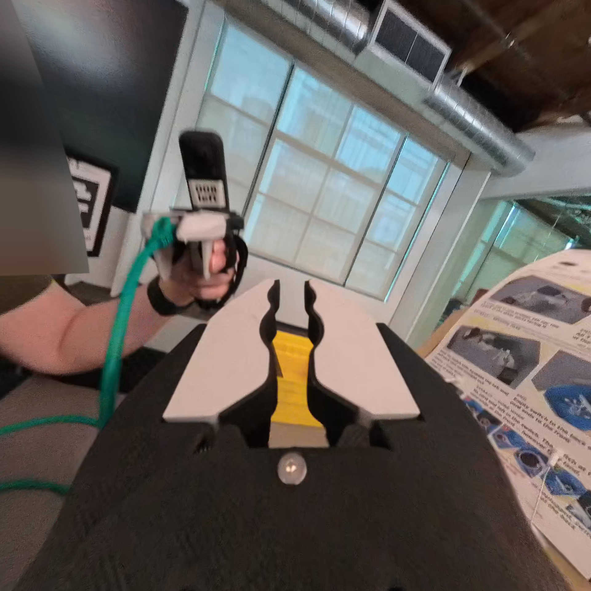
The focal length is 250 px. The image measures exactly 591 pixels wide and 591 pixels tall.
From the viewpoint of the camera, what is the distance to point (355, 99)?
2.776 metres

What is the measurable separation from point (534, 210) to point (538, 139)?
59.93 inches

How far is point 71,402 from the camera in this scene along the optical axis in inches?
14.06

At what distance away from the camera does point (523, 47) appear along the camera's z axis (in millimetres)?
2258

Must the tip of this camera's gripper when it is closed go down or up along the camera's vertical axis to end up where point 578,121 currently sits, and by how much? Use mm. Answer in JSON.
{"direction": "up", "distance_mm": 1652}

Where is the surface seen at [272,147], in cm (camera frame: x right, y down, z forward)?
(-25.1, -164.6, 275.4)

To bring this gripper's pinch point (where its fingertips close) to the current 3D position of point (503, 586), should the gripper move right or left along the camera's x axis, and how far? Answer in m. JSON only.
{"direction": "right", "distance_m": 0.033}

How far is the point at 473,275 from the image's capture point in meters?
3.918

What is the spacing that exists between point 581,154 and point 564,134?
34.7cm

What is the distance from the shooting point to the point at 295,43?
2.433 meters

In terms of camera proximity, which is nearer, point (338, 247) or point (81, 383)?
point (81, 383)

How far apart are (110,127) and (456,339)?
158.9cm

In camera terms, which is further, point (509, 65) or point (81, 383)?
point (509, 65)

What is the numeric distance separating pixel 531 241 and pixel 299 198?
12.903ft

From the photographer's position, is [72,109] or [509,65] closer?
[72,109]

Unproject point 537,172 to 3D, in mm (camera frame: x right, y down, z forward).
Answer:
(2506, -1271, 2564)

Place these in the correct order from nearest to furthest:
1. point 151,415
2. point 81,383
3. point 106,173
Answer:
point 151,415 < point 81,383 < point 106,173

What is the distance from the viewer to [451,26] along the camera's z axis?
2.308m

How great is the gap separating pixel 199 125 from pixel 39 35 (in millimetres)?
1686

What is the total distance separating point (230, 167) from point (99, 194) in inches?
87.63

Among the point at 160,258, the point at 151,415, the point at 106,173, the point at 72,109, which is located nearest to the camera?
the point at 151,415

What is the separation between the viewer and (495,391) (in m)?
0.362

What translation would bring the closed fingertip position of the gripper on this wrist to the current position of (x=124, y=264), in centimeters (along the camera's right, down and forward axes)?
(-162.8, -28.8, 221.3)

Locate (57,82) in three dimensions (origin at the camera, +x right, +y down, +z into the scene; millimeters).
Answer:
(-1008, -902, 1051)

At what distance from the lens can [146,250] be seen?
147 mm

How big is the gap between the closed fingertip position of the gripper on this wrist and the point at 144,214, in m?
0.144

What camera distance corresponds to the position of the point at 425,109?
233.8cm
